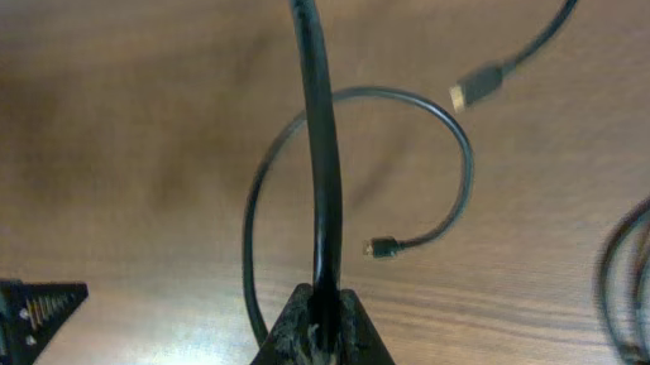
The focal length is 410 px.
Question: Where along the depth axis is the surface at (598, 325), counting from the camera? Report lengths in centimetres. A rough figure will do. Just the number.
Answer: 31

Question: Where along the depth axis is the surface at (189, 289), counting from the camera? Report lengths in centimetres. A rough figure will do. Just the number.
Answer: 45

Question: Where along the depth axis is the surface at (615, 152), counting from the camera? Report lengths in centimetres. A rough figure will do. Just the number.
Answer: 30

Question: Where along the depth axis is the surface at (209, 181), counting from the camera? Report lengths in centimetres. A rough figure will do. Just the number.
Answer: 44

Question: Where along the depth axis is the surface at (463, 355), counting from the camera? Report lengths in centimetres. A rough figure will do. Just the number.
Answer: 34

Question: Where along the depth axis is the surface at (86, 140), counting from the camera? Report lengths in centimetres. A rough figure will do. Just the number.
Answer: 52

